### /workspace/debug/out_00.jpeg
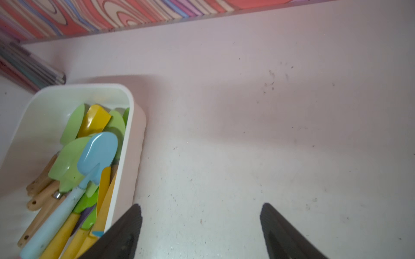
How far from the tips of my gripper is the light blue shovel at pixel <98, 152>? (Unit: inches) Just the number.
10.8

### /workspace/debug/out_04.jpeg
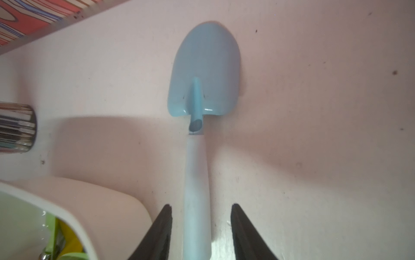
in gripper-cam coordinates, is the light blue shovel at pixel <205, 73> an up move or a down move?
up

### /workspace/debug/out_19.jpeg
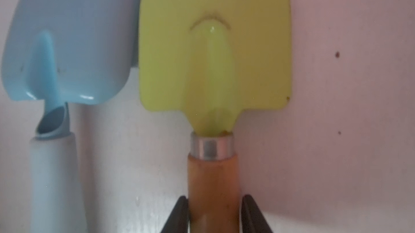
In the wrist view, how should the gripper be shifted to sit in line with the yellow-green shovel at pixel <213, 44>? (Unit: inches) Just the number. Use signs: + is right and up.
(-0.1, +2.8)

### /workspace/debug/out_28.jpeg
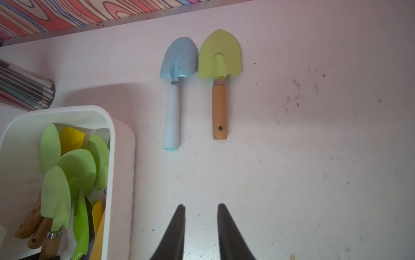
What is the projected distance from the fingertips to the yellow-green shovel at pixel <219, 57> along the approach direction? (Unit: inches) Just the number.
8.2

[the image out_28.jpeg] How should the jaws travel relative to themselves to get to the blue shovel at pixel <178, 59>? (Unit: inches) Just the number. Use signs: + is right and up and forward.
(-1.7, +3.0, +8.7)

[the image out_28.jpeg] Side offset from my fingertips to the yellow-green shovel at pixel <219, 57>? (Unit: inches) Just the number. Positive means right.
+1.1

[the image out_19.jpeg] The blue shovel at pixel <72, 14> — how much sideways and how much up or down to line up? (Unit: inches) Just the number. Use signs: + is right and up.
(-2.6, +3.2)

